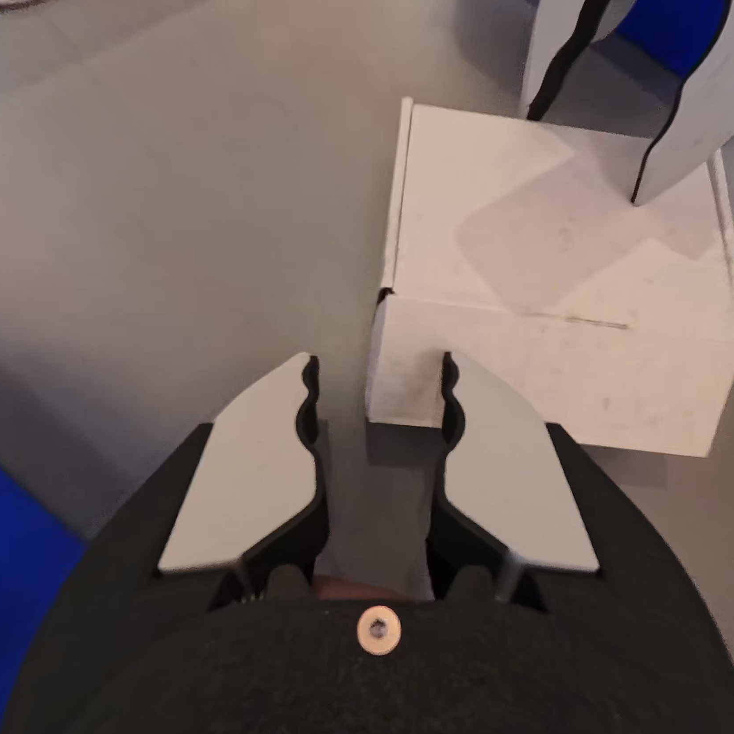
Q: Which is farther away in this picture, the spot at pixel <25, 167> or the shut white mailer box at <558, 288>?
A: spot at pixel <25, 167>
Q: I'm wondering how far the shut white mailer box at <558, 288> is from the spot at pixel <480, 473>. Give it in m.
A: 0.105
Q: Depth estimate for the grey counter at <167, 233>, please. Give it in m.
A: 0.212
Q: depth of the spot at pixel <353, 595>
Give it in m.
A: 0.154
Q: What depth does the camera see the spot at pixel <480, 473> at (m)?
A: 0.075
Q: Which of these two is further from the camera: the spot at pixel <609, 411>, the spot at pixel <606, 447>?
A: spot at pixel <606, 447>
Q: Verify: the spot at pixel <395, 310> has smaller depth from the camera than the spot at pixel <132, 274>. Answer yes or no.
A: yes
